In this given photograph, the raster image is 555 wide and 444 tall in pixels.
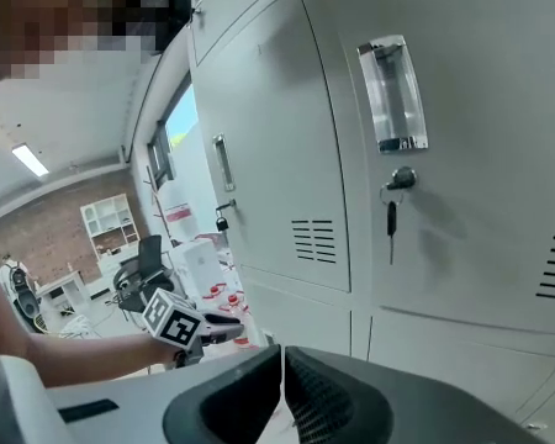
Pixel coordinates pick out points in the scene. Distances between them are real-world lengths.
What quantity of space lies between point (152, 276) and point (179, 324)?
1775mm

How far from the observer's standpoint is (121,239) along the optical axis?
3.537 meters

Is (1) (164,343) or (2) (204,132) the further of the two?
(2) (204,132)

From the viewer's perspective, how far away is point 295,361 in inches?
2.93

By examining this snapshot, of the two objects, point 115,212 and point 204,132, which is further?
point 115,212

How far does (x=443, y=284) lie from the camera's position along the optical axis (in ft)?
0.457

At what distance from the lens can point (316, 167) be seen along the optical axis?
0.216 metres

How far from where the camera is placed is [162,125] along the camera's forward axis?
8.587 ft

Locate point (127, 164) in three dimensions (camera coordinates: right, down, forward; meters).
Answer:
(-3.416, -1.437, 3.653)

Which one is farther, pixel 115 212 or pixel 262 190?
pixel 115 212

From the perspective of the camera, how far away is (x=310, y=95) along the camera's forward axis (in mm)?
195

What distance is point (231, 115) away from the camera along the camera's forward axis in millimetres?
296

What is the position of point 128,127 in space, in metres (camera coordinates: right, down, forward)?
(-2.606, -1.774, 2.730)

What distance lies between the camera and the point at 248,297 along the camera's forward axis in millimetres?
450

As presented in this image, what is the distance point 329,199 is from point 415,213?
0.094m

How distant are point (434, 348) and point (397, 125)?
0.250m

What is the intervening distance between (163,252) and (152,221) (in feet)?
4.144
